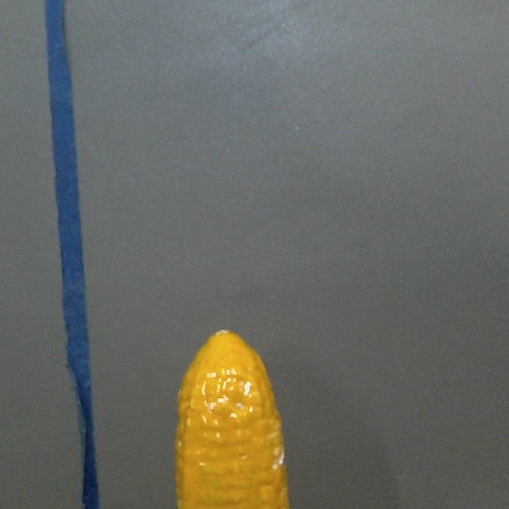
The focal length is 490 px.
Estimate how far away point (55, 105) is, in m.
0.20
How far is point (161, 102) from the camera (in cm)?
20.0
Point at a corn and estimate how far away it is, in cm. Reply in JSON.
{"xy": [229, 437], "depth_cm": 15.8}
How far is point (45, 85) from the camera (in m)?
0.20
